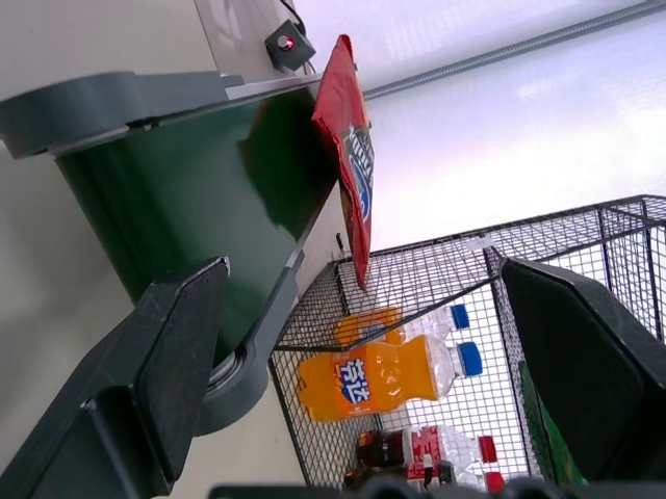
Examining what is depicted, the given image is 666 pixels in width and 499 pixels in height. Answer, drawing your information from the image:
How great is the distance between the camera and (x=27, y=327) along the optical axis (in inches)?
5.87

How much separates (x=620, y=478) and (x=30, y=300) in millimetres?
183

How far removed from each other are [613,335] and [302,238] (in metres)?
0.17

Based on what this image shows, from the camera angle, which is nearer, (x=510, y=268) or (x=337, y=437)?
(x=510, y=268)

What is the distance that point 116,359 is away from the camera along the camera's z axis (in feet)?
0.20

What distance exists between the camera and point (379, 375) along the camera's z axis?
344 mm

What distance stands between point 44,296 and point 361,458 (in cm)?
42.7

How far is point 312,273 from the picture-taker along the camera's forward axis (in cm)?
47.9

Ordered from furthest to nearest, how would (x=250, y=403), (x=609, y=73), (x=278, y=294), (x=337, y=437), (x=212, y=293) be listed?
1. (x=609, y=73)
2. (x=337, y=437)
3. (x=278, y=294)
4. (x=250, y=403)
5. (x=212, y=293)

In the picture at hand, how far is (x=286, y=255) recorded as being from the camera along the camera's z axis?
19.8 centimetres

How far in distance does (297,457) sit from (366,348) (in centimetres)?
11.3

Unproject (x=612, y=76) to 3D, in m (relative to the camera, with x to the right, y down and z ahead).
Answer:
(0.527, -0.329, 0.762)

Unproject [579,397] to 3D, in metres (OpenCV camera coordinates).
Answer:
(0.045, 0.027, 0.074)

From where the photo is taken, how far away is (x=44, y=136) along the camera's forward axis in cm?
9.2

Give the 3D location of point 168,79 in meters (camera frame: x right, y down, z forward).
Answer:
(-0.048, -0.050, 0.119)

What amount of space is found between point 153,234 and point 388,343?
30.9 centimetres

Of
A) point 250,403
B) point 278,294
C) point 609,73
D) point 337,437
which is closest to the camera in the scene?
point 250,403

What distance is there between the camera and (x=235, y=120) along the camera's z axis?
170 millimetres

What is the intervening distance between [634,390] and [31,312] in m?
0.18

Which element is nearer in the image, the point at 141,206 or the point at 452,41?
the point at 141,206

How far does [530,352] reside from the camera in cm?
9.3

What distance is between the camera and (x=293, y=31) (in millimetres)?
465

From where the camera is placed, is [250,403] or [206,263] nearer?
[206,263]
